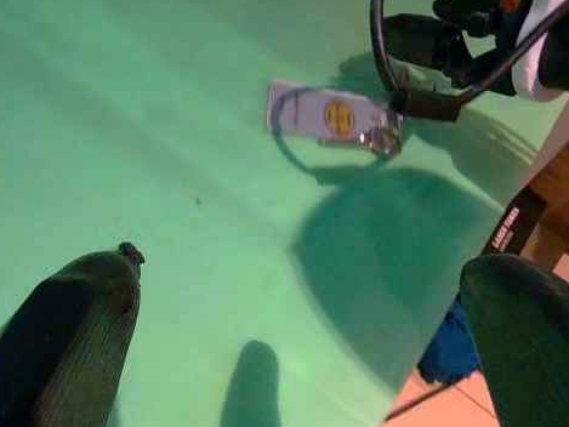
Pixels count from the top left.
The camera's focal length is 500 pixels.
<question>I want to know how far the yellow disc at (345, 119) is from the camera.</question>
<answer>Estimated at 33.4 cm.</answer>
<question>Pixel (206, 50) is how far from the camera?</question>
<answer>Around 35.2 cm.</answer>
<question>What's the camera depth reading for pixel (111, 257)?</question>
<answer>It's about 9.3 cm away.</answer>
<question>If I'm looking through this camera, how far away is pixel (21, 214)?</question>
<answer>It's roughly 23.3 cm from the lens.</answer>
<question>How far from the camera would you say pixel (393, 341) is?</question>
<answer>I'd say 24.0 cm.</answer>
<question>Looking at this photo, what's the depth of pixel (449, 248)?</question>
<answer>It's roughly 28.8 cm from the lens.</answer>
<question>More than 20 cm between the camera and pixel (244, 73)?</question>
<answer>yes</answer>
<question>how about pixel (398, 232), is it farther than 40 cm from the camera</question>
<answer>no</answer>
